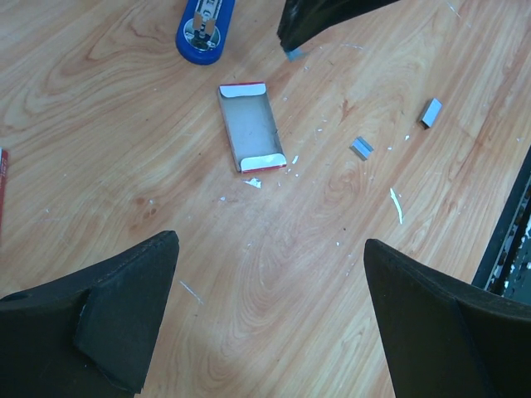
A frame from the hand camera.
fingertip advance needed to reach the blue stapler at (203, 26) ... 7 inches
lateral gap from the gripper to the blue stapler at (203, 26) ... left: 2 inches
